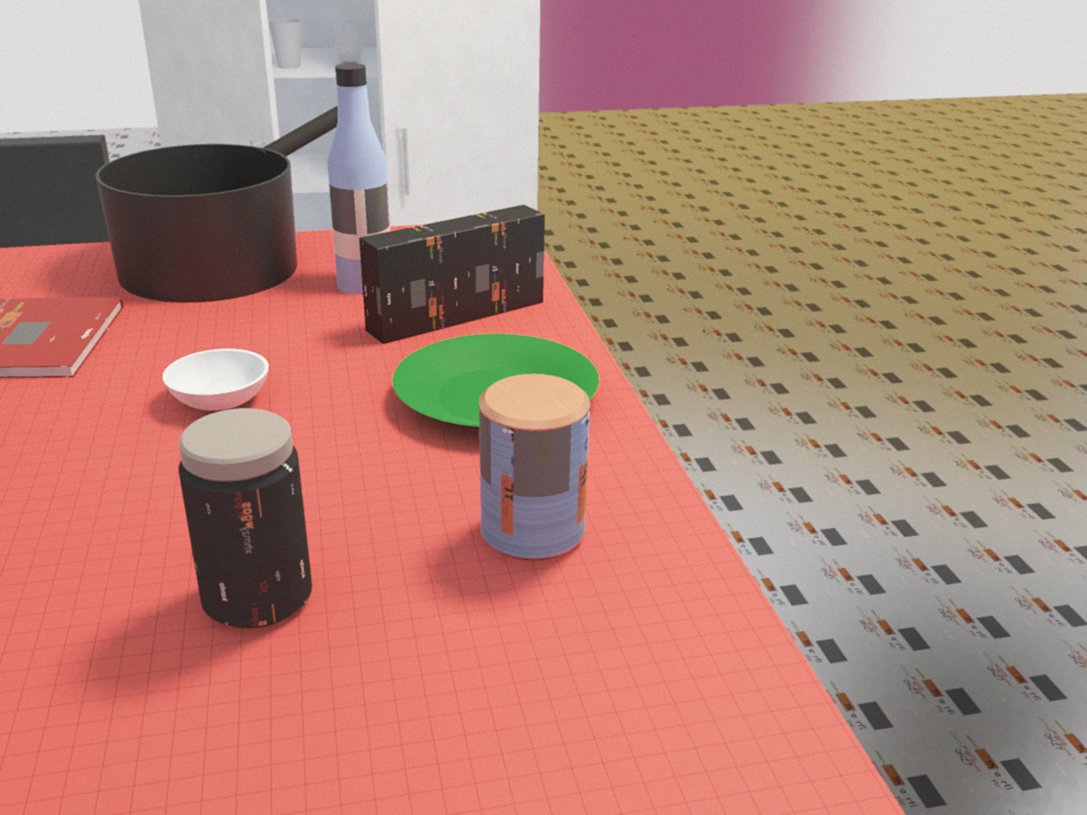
which nearer the plate seen at [477, 365] vs the can seen at [533, 465] ... can
sensor-to-jar seen at [245, 516] distance (cm) ... 62.8
the can seen at [533, 465] long side (cm) ... 12.6
